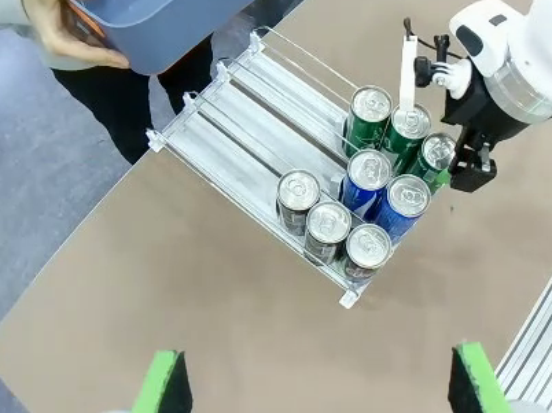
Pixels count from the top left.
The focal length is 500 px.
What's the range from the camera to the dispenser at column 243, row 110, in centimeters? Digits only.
74.0
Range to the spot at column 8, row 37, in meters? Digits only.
1.884
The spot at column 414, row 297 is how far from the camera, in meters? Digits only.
0.653
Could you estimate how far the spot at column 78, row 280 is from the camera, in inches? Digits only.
26.5
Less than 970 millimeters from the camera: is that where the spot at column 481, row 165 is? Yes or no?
Yes
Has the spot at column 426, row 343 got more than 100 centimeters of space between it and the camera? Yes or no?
No
